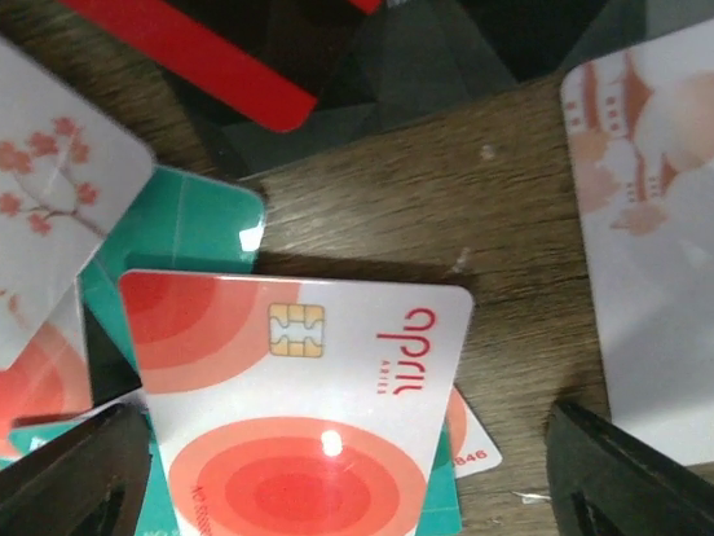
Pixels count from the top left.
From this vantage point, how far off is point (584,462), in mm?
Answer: It's roughly 80 mm from the lens.
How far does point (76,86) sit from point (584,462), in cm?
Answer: I'd say 9.0 cm.
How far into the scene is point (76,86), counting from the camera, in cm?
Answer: Somewhere near 6.2 cm.
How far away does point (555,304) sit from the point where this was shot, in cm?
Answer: About 8.0 cm.
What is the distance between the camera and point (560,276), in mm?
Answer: 77 mm or so.
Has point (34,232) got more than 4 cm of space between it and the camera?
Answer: yep
